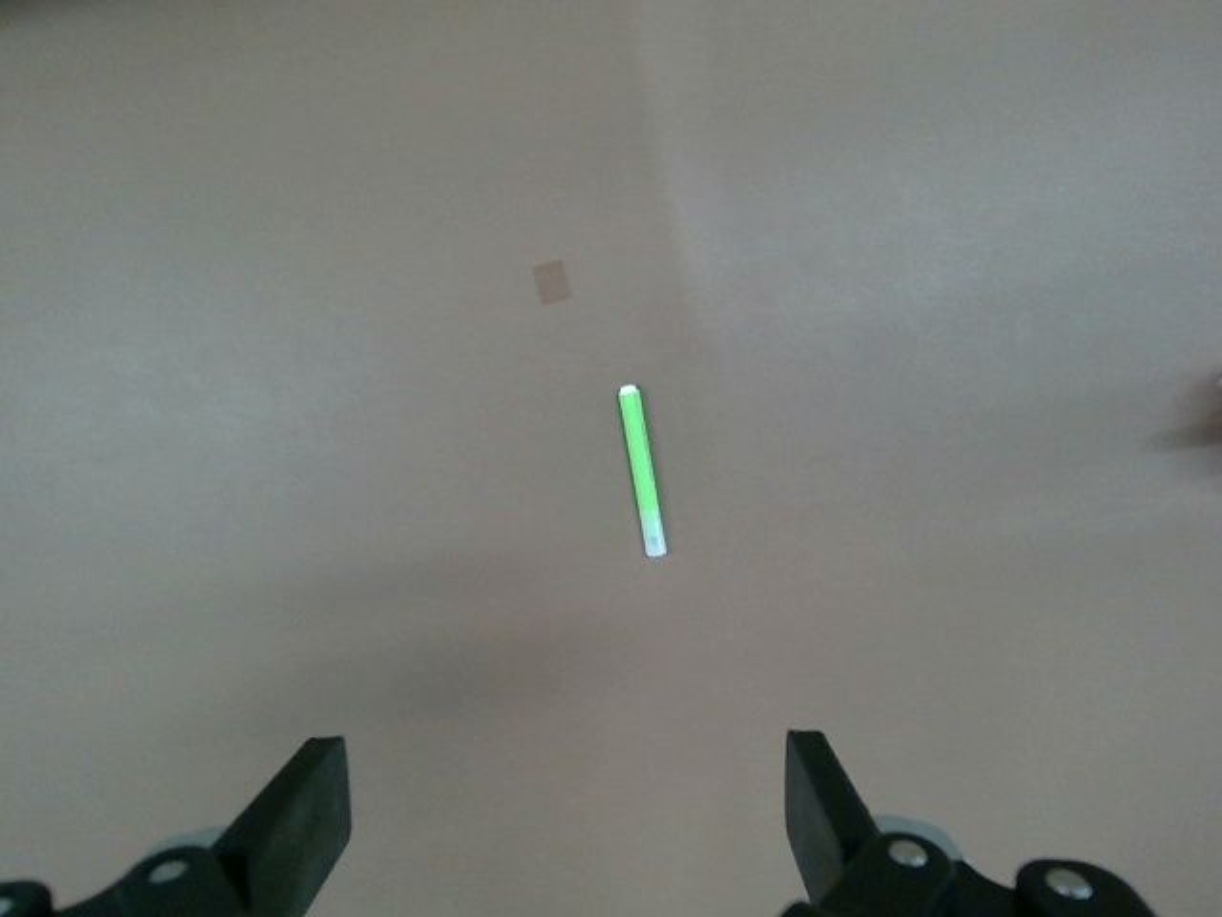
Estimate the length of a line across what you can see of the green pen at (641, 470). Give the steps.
Real size ≈ 13.3 cm
Endpoints: (628, 387), (656, 556)
Apparent size = √((656 - 628)² + (556 - 387)²) = 171 px
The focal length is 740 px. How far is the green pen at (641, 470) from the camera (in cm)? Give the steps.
Depth = focal length · real size / apparent size = 740 · 13.3 / 171 = 57.6 cm
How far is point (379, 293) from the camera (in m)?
0.57
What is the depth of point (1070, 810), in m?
0.58
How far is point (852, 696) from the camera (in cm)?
58.0
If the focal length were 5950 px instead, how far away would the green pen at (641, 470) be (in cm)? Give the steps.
Depth = focal length · real size / apparent size = 5950 · 13.3 / 171 = 462.8 cm
